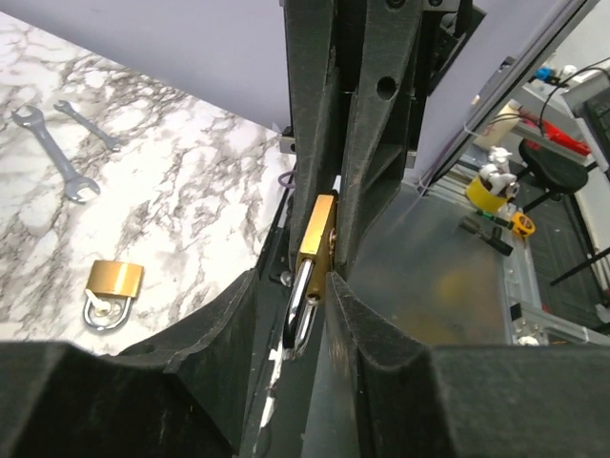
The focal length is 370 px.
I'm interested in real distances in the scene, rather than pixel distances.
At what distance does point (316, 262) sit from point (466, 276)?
714mm

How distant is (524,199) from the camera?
2152mm

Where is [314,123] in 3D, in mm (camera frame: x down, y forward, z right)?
(-47, 160, 3)

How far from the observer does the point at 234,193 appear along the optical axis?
0.696 metres

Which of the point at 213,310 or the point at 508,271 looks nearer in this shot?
the point at 213,310

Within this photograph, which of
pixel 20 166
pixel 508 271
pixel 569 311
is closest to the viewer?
pixel 20 166

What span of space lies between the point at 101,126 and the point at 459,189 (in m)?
0.804

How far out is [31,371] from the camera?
0.033 metres

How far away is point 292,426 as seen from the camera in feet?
1.656

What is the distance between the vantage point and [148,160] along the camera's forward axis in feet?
2.198

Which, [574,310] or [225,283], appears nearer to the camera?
[225,283]

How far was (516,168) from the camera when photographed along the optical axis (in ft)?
6.553

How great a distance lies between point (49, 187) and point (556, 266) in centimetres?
250.5

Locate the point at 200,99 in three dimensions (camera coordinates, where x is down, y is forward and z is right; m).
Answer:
(-0.304, 0.846, -0.243)

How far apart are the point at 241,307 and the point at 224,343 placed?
22 millimetres

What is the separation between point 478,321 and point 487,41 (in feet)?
1.666

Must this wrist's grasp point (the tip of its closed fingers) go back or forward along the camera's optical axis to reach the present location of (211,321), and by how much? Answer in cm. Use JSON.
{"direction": "back", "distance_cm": 5.6}

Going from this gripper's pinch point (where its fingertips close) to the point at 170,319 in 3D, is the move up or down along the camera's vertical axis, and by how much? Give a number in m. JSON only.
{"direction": "down", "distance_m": 0.103}

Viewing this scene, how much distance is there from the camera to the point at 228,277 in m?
0.598

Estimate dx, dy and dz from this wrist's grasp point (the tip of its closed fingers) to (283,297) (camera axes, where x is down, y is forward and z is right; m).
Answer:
(0.085, 0.461, -0.033)

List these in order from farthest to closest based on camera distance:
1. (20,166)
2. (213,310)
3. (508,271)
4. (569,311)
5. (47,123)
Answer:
(569,311)
(508,271)
(47,123)
(20,166)
(213,310)

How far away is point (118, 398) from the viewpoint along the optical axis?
0.130 ft

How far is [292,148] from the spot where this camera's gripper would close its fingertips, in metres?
0.098

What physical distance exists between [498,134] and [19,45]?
1.127 metres

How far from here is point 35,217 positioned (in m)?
0.548

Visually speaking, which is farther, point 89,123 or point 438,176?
point 438,176

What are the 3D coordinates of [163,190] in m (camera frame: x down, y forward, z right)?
(-0.075, 0.647, -0.251)
